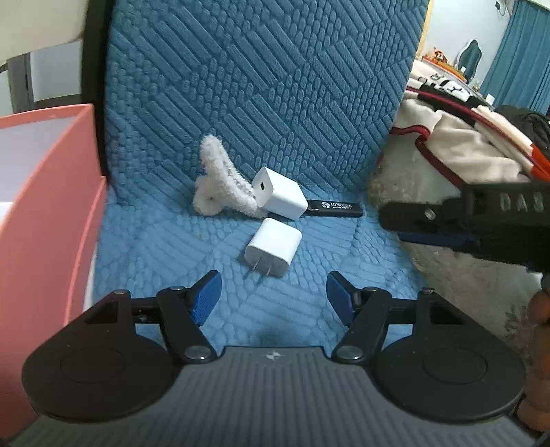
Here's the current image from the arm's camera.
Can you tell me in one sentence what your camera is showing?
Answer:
A black gripper is in front of a blue quilted seat holding a few small white and black items, with a reddish-pink container on the left and a patterned cream fabric on the right.
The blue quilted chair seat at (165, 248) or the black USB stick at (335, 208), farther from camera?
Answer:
black USB stick
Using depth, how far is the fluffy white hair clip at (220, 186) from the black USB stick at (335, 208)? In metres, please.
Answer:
0.155
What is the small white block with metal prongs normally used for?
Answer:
Plugging into a power outlet
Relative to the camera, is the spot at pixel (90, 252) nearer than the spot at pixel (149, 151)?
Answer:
yes
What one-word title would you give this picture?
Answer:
Gripper
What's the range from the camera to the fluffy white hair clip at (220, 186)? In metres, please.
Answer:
0.252
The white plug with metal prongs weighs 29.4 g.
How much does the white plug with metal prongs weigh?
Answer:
It weighs 29.4 g.
